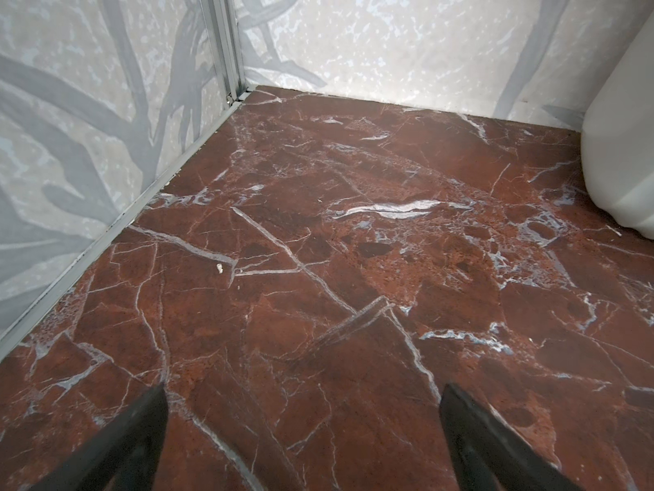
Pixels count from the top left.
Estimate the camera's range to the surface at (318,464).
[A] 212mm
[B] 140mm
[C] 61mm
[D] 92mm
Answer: [B]
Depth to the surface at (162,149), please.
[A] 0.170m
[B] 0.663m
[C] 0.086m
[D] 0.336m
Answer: [D]
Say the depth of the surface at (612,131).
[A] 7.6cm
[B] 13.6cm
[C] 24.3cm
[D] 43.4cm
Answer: [C]
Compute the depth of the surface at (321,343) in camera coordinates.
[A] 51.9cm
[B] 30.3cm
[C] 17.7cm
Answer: [C]
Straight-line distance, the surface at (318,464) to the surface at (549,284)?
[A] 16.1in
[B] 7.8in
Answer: [B]
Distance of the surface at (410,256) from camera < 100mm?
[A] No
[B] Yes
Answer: [A]
